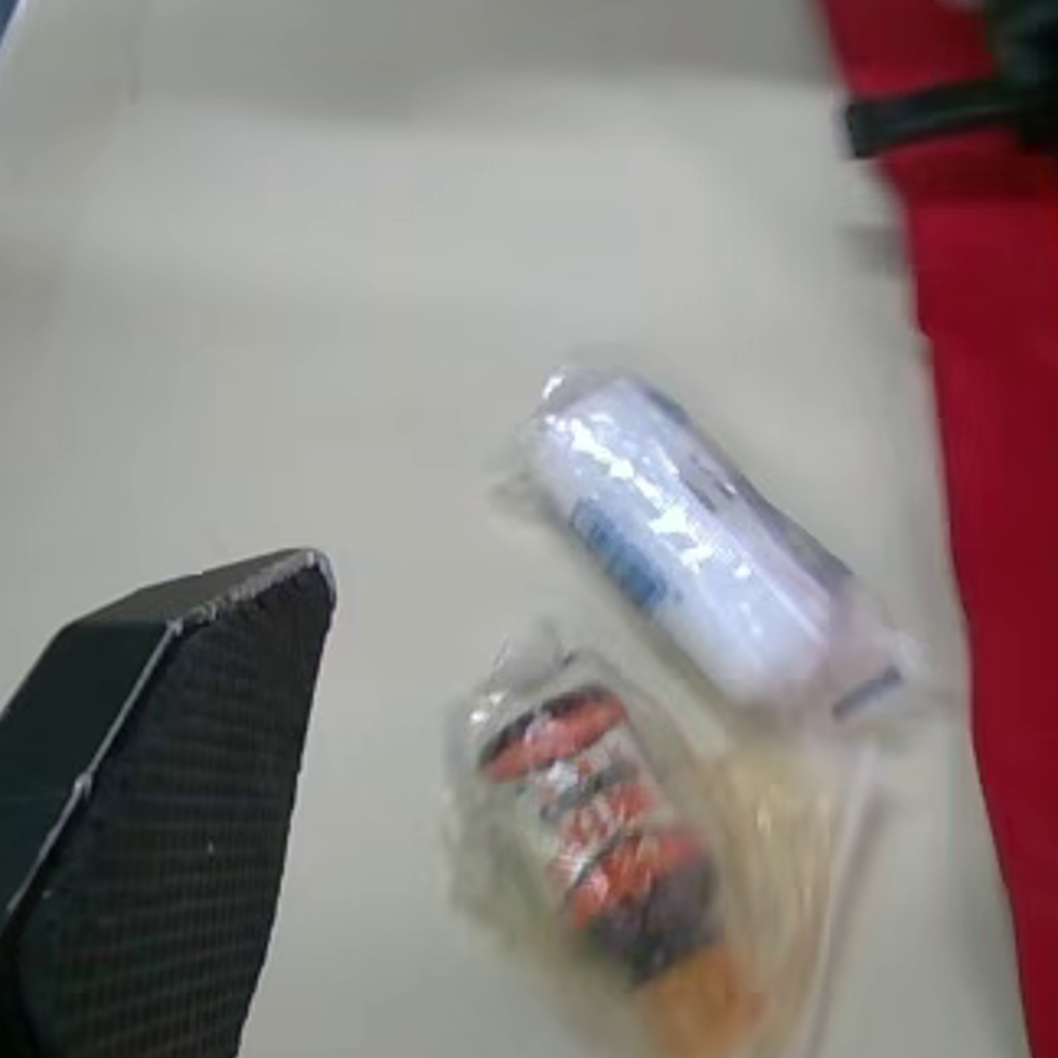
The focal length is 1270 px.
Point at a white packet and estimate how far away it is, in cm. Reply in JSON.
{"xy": [775, 622], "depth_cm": 23.2}
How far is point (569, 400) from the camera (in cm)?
26.6
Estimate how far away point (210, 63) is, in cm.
30.2
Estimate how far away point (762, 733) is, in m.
0.24
